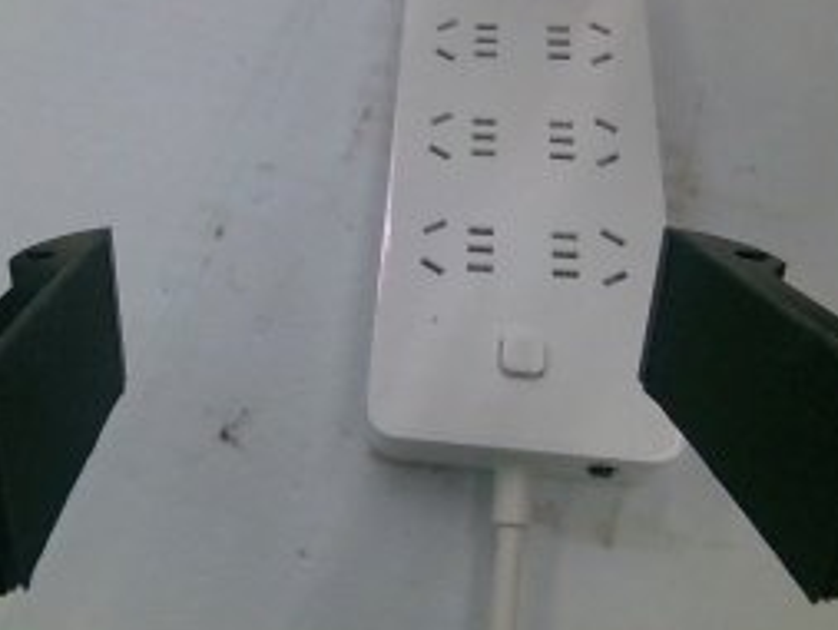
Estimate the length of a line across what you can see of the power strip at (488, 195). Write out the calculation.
True size ≈ 8.5 cm
Edges: (389, 195), (660, 195)
Size in pixels = 660 − 389 = 271 px
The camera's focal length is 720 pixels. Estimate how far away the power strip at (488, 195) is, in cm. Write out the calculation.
Depth = focal length × true size ÷ size in pixels = 720 × 8.5 ÷ 271 = 22.6 cm
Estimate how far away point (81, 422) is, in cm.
9.2
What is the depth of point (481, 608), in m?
0.20
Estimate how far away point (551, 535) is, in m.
0.21
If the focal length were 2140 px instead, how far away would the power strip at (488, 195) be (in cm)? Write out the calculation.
Depth = focal length × true size ÷ size in pixels = 2140 × 8.5 ÷ 271 = 67.1 cm
